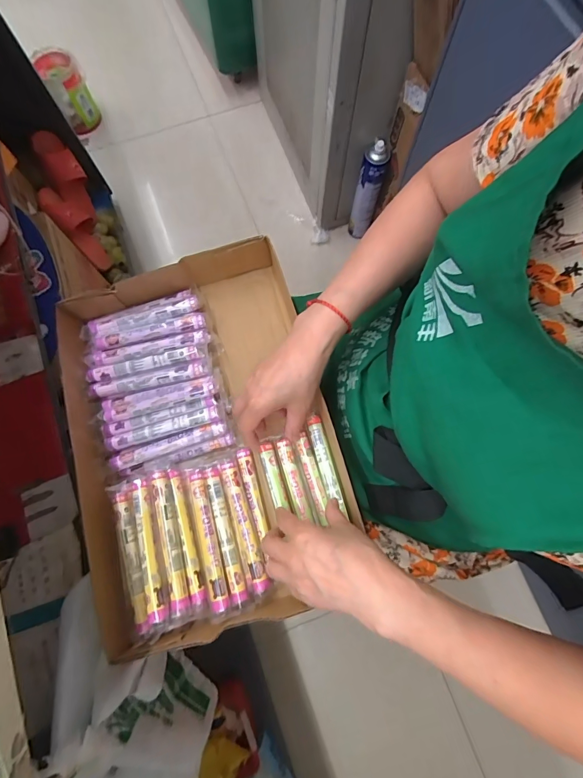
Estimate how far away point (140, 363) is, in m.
0.472
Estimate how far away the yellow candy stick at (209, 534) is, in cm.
41.7
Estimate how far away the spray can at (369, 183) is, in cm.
112.1
